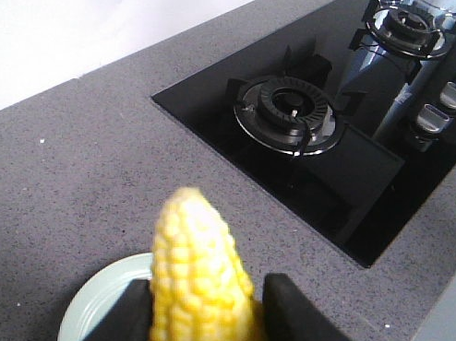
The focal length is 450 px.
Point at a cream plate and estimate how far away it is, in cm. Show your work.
Pixel: (102, 290)
Opposite edges: (58, 335), (147, 252)
Size in the image = √((147 − 58)² + (335 − 252)²) = 122 px
Actual size ≈ 12.5 cm
Depth = focal length × actual size / size in the image = 450 × 12.5 / 122 = 46.1 cm
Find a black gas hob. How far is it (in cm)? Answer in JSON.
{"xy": [350, 110], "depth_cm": 77.3}
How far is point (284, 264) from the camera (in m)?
0.568
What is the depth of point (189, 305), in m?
0.098
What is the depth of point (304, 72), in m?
0.827
